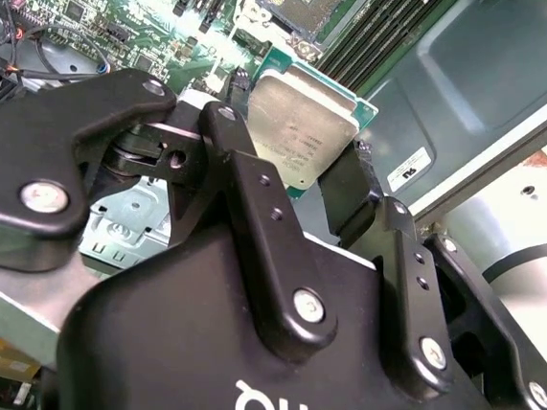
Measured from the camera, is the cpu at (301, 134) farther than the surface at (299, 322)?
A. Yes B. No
A. Yes
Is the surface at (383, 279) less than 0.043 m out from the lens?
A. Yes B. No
B. No
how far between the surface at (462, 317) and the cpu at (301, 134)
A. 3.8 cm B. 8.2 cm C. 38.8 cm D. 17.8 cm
B. 8.2 cm
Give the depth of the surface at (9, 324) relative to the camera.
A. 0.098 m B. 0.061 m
B. 0.061 m
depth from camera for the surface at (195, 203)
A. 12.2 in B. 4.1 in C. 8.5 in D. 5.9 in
B. 4.1 in
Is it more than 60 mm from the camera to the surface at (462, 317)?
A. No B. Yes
B. Yes
